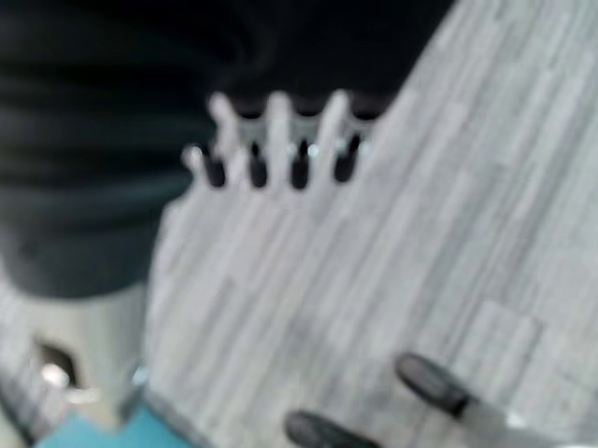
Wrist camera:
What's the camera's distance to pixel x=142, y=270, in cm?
Estimated at 11.9cm.
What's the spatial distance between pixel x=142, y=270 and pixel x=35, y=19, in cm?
Best guess: 8.8cm.
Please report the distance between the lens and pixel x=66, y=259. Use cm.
Looks like 8.2cm.
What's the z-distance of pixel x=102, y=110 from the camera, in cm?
Around 6.1cm.
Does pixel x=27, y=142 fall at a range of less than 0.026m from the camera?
no
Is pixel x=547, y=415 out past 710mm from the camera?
no
